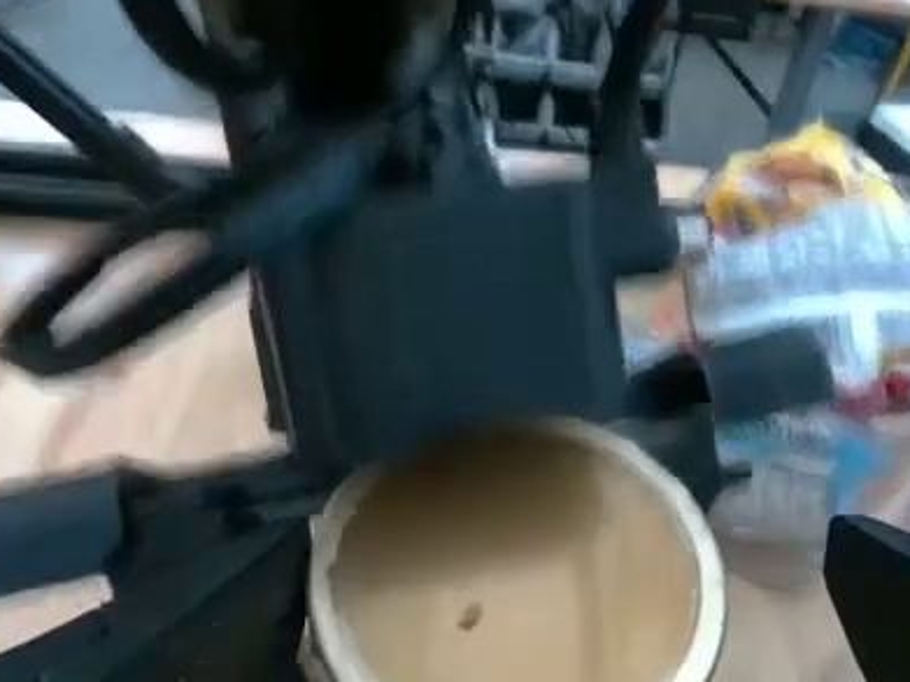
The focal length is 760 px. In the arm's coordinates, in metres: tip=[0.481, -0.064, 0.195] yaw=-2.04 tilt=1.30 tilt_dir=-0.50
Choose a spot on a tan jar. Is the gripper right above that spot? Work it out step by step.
Tan jar: at (515, 604)
Going straight down, the gripper lands at: (569, 552)
Error right in the image ≈ -0.007 m
Error up in the image ≈ -0.006 m
Image right, in the arm's axes = (cos(yaw), sin(yaw)) = (cos(-2.04), sin(-2.04)) = (-0.452, -0.892)
Image up, in the arm's axes = (-sin(yaw), cos(yaw)) = (0.892, -0.452)
Move = error right * image right + error up * image up = -0.007 * (-0.452, -0.892) + (-0.006) * (0.892, -0.452) = (-0.002, 0.009) m
Goal = tip + move = (0.481, -0.064) + (-0.002, 0.009) = (0.479, -0.055) m
Distance to move = sqrt((-0.002)^2 + 0.009^2) = 0.009 m
Lined up (within 0.02 m)? 0.009 < 0.02, so yes
